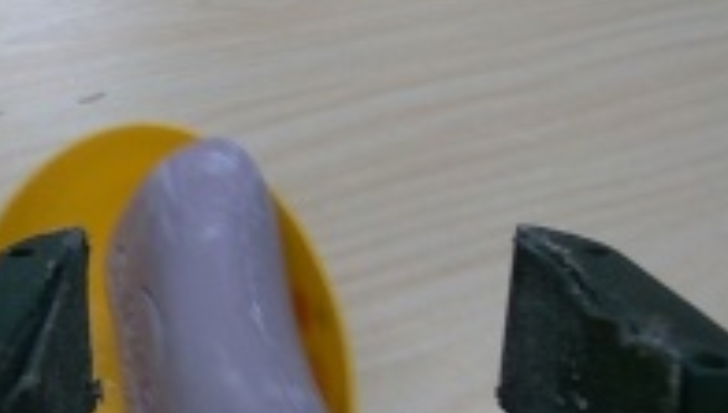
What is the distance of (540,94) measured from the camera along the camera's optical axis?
0.304m

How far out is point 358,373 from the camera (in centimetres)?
21.8

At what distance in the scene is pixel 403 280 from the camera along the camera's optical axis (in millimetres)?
241

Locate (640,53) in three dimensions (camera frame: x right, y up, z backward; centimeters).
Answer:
(10.3, 5.8, -32.8)

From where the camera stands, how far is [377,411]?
21.2 cm

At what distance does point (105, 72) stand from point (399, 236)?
0.393ft

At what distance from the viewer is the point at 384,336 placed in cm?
22.7

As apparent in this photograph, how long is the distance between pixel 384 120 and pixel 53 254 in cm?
20.2

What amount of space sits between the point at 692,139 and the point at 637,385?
0.789 ft

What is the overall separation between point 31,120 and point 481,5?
0.181 metres

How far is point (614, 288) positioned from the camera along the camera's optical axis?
90mm

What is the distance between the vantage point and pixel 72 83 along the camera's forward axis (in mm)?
272

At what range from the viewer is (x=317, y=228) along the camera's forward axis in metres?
0.248

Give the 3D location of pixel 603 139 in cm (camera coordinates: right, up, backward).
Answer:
(8.0, 2.3, -29.4)

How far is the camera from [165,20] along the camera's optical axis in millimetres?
302

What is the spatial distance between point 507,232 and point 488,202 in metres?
0.012

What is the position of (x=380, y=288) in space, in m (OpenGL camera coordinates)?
(0.004, -0.024, -0.237)
